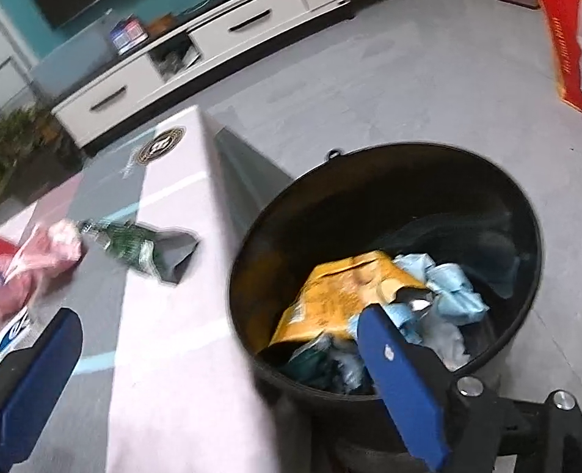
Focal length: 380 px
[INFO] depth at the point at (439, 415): 7 cm
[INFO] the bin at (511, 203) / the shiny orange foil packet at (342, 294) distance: 16 cm
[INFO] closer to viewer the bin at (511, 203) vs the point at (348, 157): the bin at (511, 203)
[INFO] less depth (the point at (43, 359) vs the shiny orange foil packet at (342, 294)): the point at (43, 359)
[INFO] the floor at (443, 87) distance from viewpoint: 108 cm
